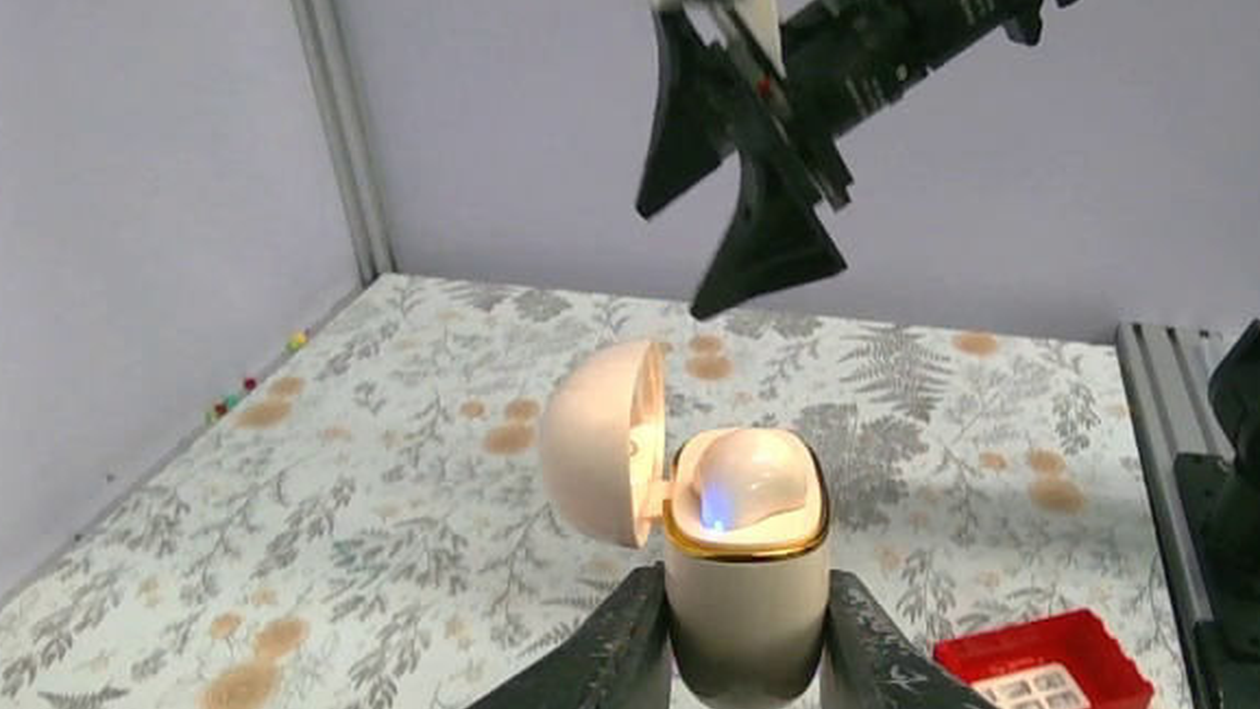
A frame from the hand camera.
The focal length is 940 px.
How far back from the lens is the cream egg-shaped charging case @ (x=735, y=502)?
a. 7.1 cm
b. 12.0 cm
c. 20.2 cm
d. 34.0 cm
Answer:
b. 12.0 cm
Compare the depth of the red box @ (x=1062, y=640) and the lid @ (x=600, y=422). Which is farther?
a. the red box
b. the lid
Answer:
a. the red box
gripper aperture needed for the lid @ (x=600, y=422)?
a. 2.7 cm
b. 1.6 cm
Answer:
b. 1.6 cm
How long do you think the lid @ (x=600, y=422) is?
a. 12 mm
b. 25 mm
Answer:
b. 25 mm
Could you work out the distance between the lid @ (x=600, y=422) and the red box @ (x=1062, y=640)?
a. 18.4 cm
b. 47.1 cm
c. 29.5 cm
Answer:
b. 47.1 cm
